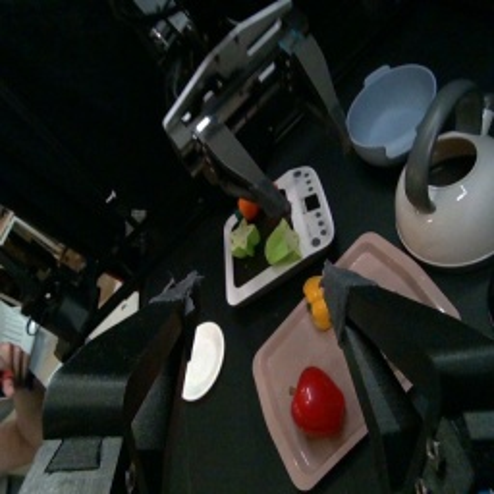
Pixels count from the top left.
If someone meant to list the kettle at pixel 444,195 and the glossy red apple at pixel 317,406 from left to right but mistakenly went right to left, which would they name first, the kettle at pixel 444,195 or the glossy red apple at pixel 317,406?
the kettle

Starting at the glossy red apple at pixel 317,406 and applying the offset to the kettle at pixel 444,195 twice, on which side of the kettle at pixel 444,195 do you land, left or right?
right

